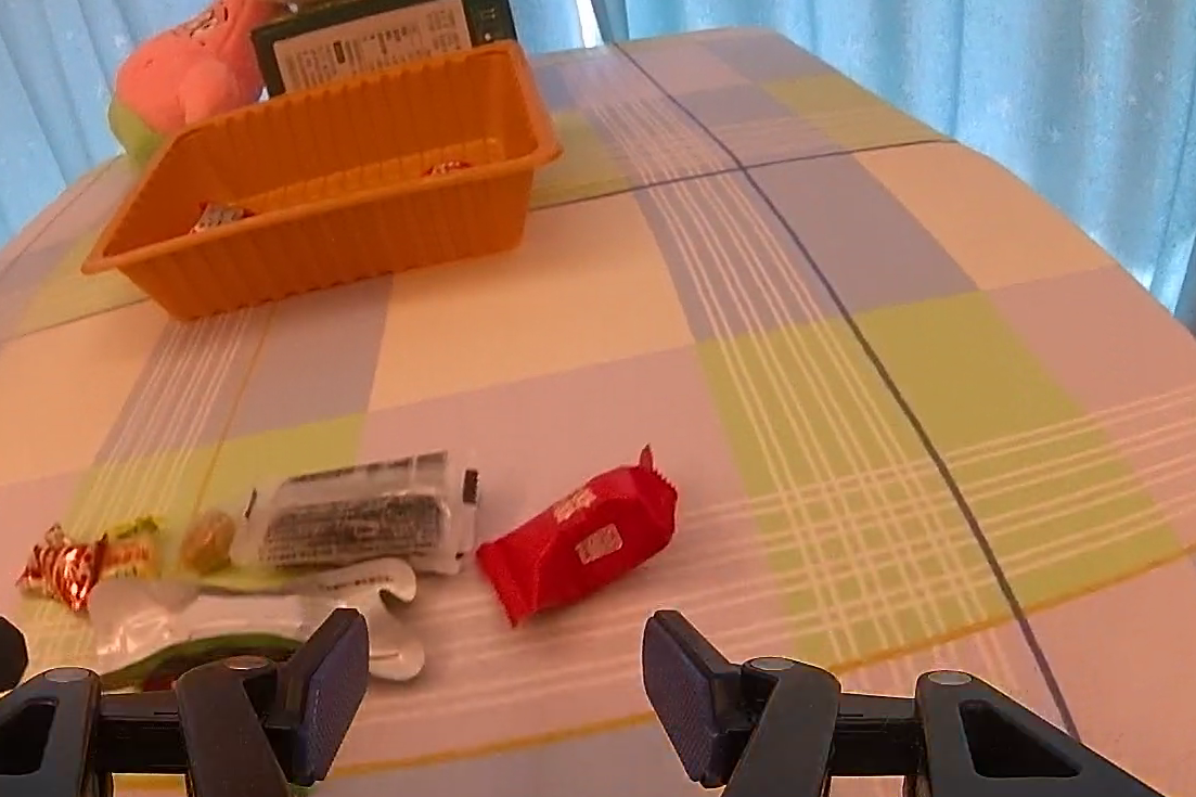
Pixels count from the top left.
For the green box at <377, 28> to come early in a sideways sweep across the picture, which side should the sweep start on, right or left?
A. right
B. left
B.
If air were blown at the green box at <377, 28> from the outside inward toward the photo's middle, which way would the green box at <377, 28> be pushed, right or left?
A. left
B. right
B.
